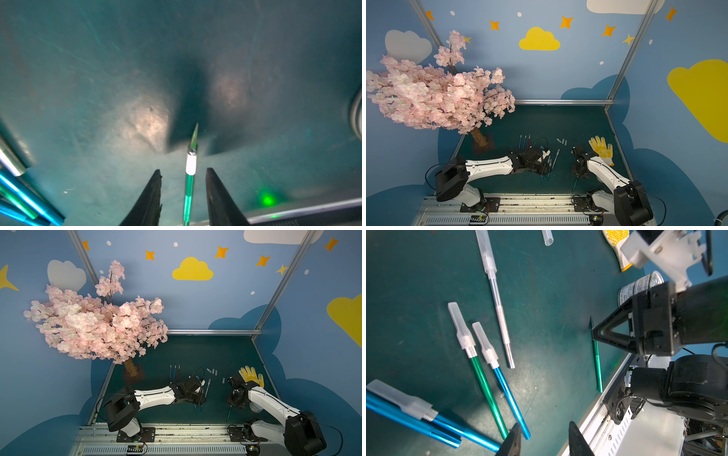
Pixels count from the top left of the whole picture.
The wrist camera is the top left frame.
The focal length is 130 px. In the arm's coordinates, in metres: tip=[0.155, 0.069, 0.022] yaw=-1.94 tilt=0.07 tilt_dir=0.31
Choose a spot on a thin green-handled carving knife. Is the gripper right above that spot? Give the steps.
Thin green-handled carving knife: at (189, 184)
Where the gripper would land: (182, 159)
Error right in the image ≈ 0.007 m
Error up in the image ≈ -0.025 m
Image right, in the arm's axes = (cos(yaw), sin(yaw)) = (cos(-1.94), sin(-1.94)) = (-0.361, -0.933)
Image up, in the arm's axes = (-sin(yaw), cos(yaw)) = (0.933, -0.361)
Move = error right × image right + error up × image up = 0.007 × (-0.361, -0.933) + (-0.025) × (0.933, -0.361) = (-0.026, 0.002) m
Target = tip + move = (0.155, 0.069) + (-0.026, 0.002) = (0.129, 0.071) m
Distance to move = √((-0.026)² + 0.002²) = 0.026 m
Lined up (within 0.02 m)? 0.026 ≥ 0.02, so no
